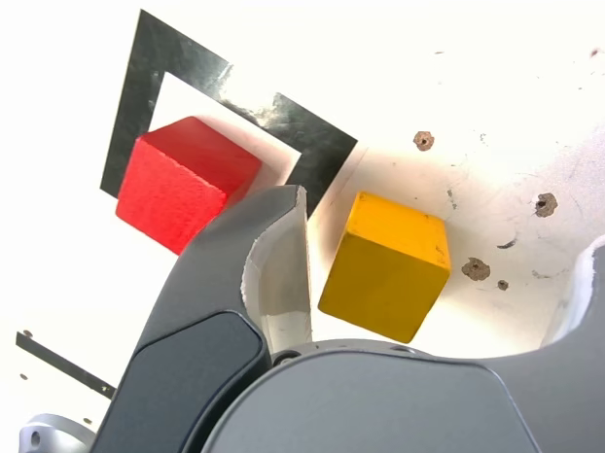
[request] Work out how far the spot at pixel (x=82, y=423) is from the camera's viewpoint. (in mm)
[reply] 339 mm
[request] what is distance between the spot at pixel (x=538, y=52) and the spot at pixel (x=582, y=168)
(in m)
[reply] 0.047 m
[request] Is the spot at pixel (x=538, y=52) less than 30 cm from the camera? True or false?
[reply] True
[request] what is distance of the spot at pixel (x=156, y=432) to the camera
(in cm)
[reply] 5.7 cm
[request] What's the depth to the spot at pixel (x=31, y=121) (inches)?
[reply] 7.8 in
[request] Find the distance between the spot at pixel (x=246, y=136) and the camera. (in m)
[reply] 0.171 m
